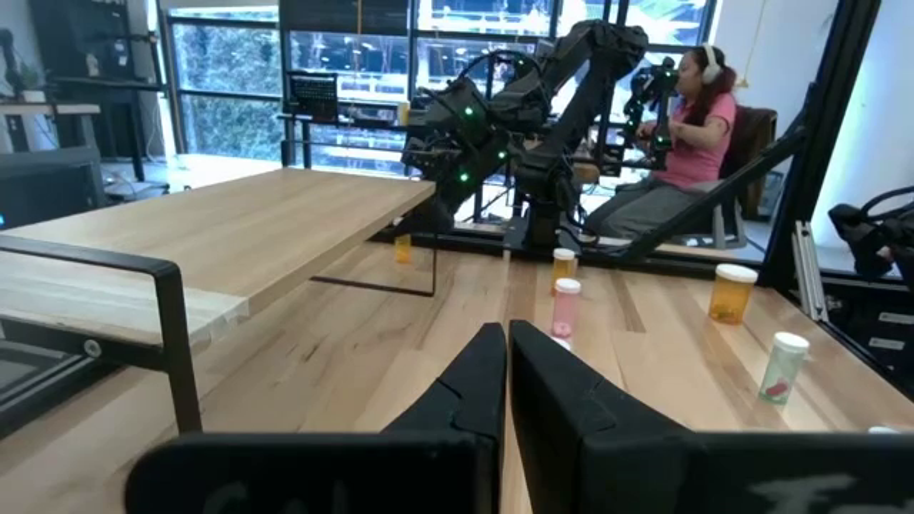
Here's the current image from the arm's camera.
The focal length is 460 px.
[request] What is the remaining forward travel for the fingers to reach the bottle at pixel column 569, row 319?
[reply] 0.365 m
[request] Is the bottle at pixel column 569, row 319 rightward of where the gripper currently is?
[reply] yes
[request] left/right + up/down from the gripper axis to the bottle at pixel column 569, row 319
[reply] right 0.108 m and down 0.180 m
